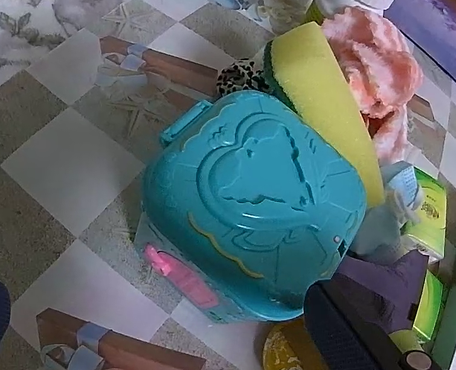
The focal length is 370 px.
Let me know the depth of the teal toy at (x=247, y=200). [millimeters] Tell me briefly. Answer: Roughly 132mm.
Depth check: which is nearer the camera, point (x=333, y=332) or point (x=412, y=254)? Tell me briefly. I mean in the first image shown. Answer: The nearer one is point (x=333, y=332).
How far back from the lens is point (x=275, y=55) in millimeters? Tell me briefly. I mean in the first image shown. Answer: 161mm, roughly.
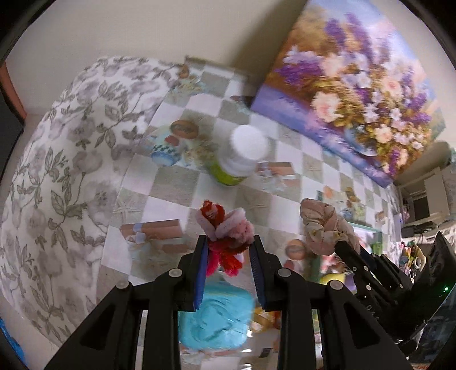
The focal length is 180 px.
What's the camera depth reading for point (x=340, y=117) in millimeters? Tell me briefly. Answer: That's 316mm.
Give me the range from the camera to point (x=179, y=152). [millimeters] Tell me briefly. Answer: About 278mm from the camera.
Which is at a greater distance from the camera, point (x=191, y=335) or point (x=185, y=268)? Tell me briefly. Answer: Farther: point (x=191, y=335)
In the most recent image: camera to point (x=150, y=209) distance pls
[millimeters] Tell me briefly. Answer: Estimated at 241mm.
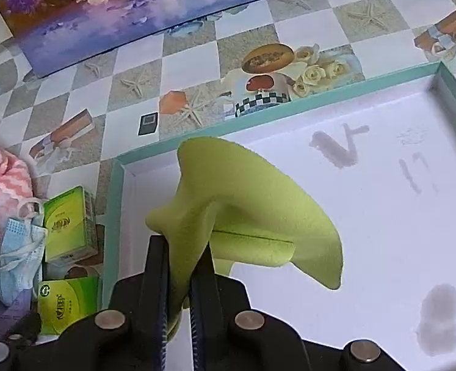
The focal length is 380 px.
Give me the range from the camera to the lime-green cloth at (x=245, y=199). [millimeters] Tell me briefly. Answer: It's about 114mm away.
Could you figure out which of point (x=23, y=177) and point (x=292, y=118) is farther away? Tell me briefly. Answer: My answer is point (x=23, y=177).
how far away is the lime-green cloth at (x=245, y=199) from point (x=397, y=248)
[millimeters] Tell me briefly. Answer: About 168mm, straight-line.
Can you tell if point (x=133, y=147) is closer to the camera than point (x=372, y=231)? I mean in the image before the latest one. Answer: Yes.
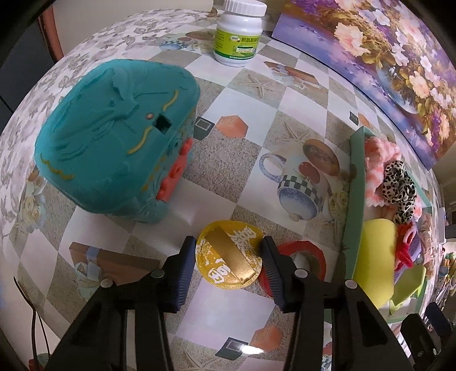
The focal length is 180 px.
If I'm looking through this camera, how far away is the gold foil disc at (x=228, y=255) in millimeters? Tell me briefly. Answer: Estimated at 112mm.
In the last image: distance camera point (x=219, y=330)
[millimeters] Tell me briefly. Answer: Roughly 110mm.
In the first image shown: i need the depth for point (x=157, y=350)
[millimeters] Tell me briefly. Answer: Close to 179mm.
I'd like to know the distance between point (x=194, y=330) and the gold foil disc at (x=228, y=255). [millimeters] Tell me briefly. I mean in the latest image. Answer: About 73mm apart.
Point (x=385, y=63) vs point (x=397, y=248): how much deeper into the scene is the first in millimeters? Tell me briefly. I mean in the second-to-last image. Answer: Around 71mm deeper.
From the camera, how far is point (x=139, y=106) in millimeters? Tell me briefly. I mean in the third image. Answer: Looks like 379mm.
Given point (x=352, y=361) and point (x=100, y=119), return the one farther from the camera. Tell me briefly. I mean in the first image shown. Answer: Point (x=100, y=119) lies farther out.
